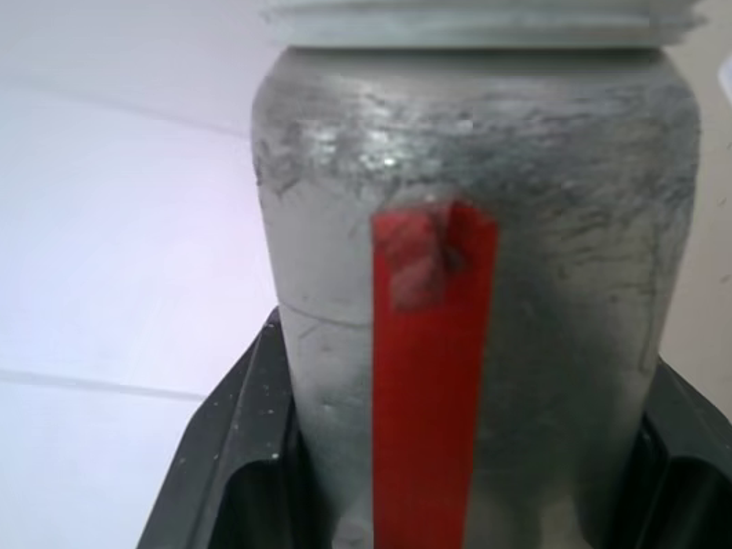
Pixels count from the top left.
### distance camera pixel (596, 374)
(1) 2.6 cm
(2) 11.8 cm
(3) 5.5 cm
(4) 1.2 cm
3

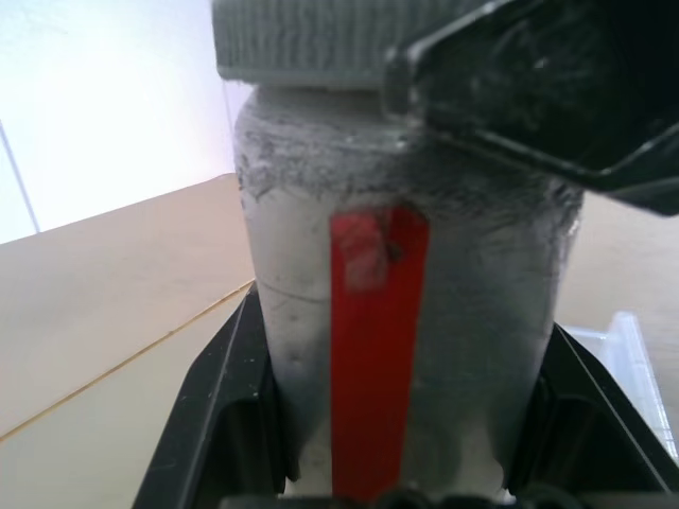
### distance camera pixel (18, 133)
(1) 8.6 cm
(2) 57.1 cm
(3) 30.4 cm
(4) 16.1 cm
2

